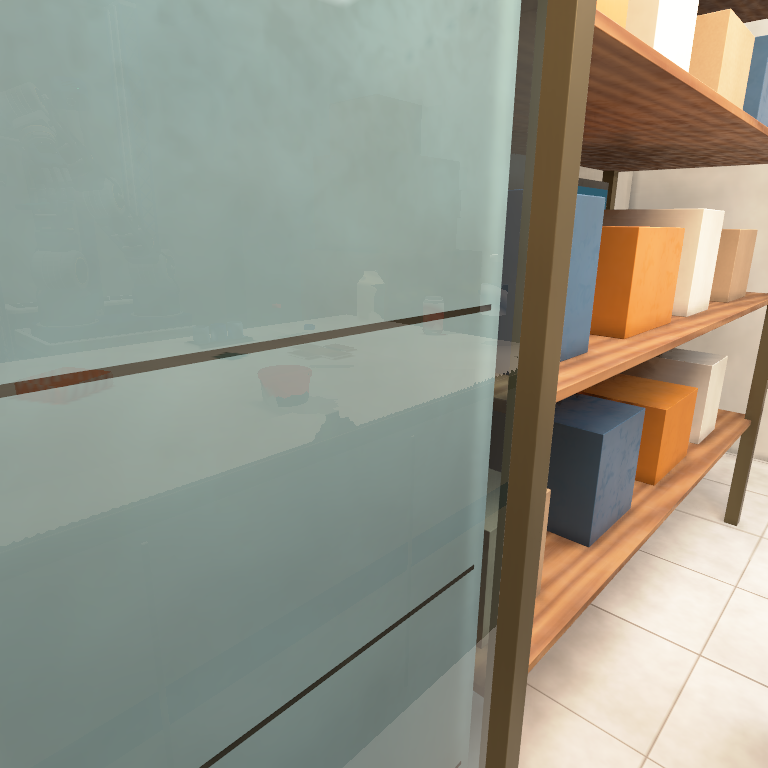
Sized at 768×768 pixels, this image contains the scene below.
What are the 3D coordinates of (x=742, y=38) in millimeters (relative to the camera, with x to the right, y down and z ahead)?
(918, -885, 1418)

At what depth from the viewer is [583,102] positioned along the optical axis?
66.6 centimetres

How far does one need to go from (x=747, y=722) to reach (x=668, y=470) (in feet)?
2.215

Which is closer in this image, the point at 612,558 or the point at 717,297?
the point at 612,558

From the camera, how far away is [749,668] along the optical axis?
1.584m

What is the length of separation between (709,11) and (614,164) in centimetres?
56.1

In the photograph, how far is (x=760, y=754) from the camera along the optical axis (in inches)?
52.14

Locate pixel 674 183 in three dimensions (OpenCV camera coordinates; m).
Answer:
(1.605, -1.108, 3.058)

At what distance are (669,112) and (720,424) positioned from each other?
141.8 cm

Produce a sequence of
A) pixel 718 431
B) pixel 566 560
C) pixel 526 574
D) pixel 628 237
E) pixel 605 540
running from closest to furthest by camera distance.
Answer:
1. pixel 526 574
2. pixel 628 237
3. pixel 566 560
4. pixel 605 540
5. pixel 718 431

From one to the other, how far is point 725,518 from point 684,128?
1.714m

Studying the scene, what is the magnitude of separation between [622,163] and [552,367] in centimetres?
177.2

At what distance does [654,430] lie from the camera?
1616 millimetres

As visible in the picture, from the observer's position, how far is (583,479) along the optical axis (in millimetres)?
1299

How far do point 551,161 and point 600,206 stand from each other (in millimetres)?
388

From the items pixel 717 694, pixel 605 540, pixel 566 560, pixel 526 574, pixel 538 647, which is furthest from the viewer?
pixel 717 694

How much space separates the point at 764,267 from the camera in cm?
285.1

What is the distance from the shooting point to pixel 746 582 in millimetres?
1972

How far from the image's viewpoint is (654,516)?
4.835 ft

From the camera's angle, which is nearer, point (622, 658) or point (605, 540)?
point (605, 540)

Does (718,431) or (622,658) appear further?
(718,431)

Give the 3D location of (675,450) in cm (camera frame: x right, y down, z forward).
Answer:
(92.1, 21.0, 174.9)

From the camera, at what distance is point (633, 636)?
1.703 metres
